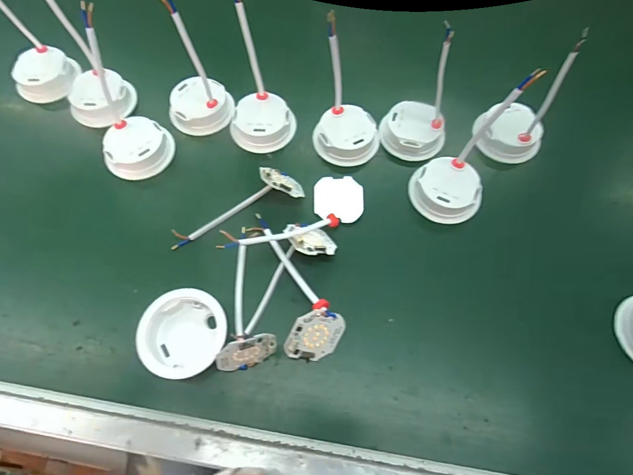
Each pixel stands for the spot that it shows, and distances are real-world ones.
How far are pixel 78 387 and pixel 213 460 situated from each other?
13.6 cm

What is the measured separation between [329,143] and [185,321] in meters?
0.226

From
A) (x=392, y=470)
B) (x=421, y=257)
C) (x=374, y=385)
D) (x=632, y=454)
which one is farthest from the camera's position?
(x=632, y=454)

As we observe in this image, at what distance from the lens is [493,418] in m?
0.319

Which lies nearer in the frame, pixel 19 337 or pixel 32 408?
pixel 32 408

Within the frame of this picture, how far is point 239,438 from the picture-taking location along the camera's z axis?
308 mm

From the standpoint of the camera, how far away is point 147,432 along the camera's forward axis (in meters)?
0.307

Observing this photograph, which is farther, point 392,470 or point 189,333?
point 189,333

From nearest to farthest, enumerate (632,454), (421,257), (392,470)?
(392,470) → (421,257) → (632,454)

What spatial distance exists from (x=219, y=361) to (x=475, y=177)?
297 mm

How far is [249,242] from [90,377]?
0.179 metres

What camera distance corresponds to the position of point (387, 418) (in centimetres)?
31.8

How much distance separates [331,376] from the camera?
0.331 m

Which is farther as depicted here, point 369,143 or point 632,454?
point 632,454

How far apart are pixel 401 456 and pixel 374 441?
0.076 feet

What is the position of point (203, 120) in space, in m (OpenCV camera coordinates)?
(-0.123, -0.128, 0.427)

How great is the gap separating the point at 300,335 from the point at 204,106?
0.899 feet

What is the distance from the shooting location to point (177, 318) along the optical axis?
34.8cm

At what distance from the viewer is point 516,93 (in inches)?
12.07

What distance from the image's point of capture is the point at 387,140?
425 mm

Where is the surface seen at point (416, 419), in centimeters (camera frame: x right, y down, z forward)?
(8.1, 14.8, 31.6)

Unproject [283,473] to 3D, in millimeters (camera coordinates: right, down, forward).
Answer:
(-25, 177, 292)

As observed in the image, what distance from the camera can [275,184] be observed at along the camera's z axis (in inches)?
14.58
